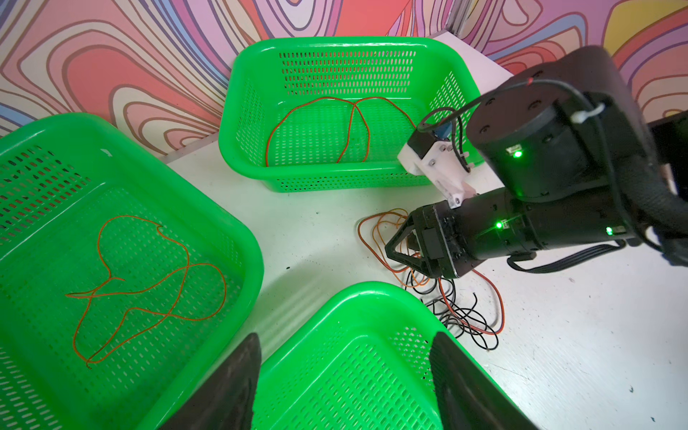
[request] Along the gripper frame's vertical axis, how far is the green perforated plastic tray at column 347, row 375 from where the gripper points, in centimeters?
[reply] Down 19.5cm.
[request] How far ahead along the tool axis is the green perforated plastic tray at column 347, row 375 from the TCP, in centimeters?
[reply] About 10.7cm.
